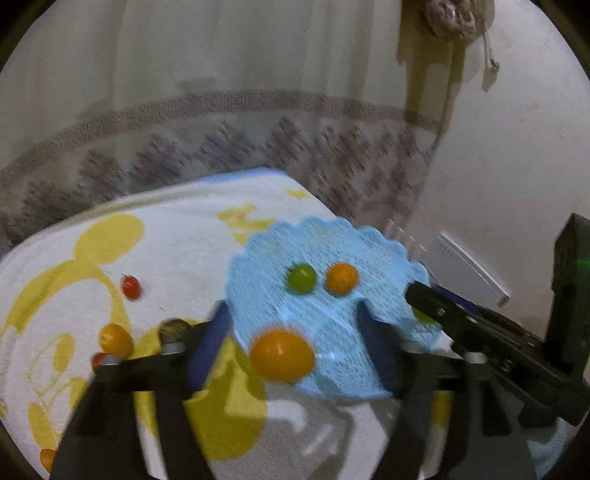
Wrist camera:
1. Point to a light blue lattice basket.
<369, 251>
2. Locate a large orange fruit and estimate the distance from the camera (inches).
<282, 355>, 4 inches
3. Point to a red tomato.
<131, 287>
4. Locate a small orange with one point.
<342, 278>
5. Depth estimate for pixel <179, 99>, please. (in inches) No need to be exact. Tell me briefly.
The camera is 14 inches from pixel <179, 99>.
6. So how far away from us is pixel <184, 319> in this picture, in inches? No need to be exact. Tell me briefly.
Estimated at 9 inches.
